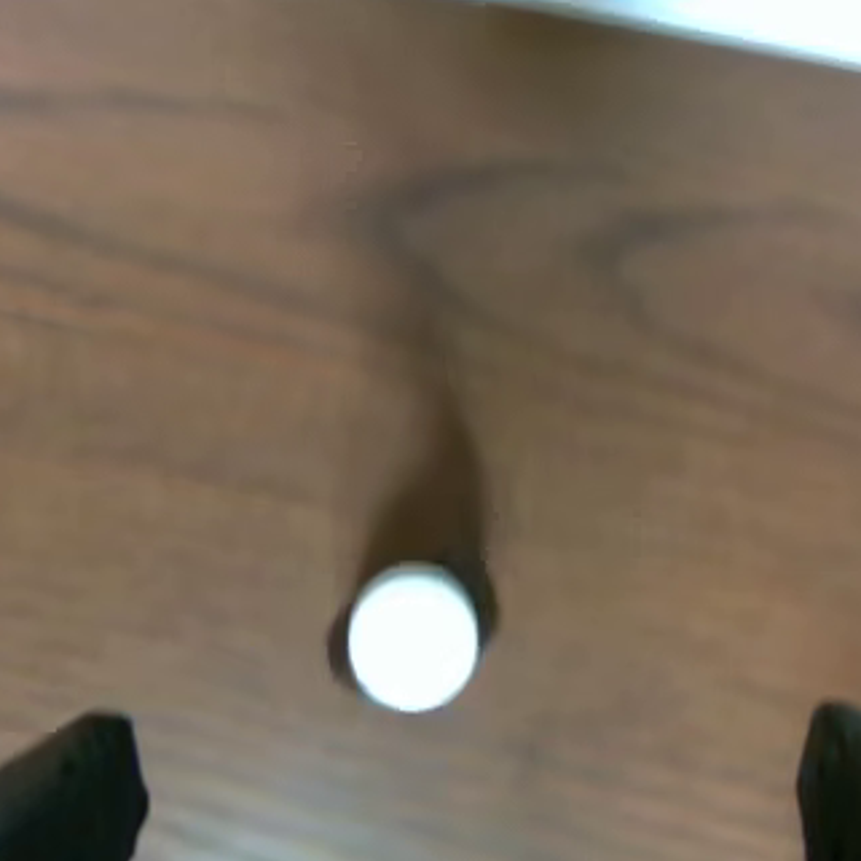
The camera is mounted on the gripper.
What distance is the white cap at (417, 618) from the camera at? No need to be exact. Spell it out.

Eight inches

